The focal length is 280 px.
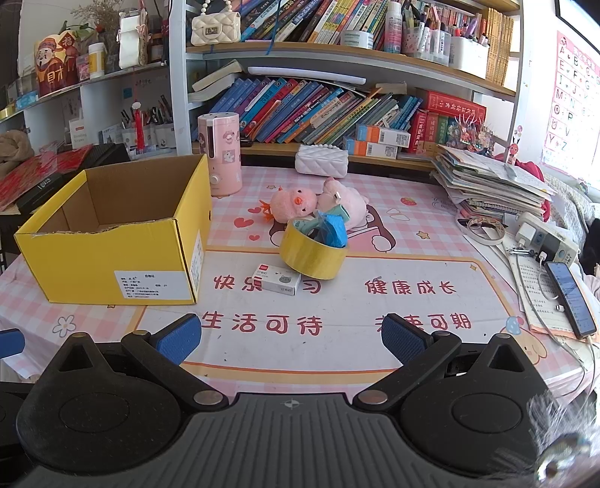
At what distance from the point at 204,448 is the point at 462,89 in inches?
44.16

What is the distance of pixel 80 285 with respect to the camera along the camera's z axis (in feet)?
0.89

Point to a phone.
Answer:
(570, 297)

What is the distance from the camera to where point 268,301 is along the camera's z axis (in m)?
0.33

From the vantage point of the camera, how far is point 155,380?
6.3 cm

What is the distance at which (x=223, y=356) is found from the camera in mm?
262

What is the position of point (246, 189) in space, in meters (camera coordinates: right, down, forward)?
(-0.094, -0.128, 0.582)

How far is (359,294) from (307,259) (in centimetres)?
8.2

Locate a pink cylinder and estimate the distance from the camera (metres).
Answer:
[221, 154], 0.499 metres

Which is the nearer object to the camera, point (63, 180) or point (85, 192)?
point (85, 192)

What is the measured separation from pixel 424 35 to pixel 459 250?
51.2 cm

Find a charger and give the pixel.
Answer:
(544, 240)

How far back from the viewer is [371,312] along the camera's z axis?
1.040ft

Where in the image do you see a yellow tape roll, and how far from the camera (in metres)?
[313,252], 0.319 metres

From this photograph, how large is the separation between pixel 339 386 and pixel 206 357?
0.440ft

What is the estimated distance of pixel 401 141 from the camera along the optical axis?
667 mm

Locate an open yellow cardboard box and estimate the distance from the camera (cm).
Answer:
(113, 248), 25.2 cm

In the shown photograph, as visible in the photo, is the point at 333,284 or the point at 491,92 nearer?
the point at 333,284

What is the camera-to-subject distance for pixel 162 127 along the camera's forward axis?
80.2cm

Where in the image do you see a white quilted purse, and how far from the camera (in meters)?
(321, 161), 0.617 meters

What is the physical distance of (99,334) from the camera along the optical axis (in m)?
0.26

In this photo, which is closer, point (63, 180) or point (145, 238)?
point (145, 238)

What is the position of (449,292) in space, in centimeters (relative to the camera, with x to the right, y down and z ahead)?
(22.3, 6.0, 34.4)
